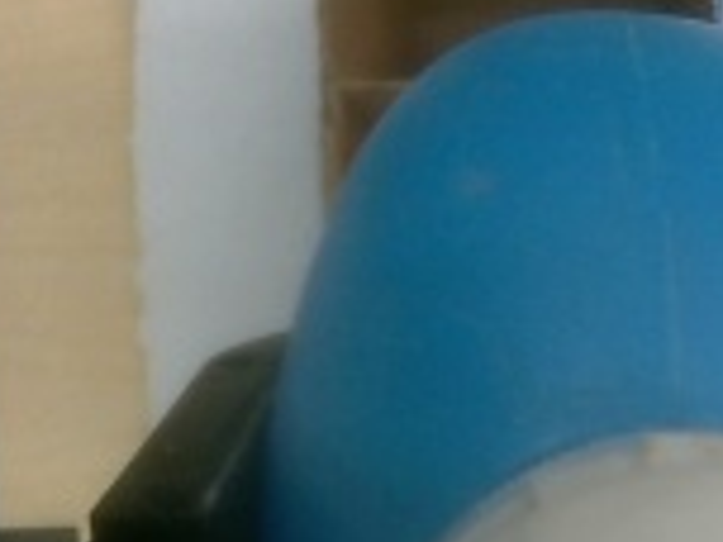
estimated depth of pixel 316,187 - 440 mm.
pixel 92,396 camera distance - 475 mm.
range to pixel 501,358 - 72 mm.
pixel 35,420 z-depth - 482 mm.
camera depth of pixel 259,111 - 450 mm.
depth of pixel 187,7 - 463 mm.
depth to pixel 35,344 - 484 mm.
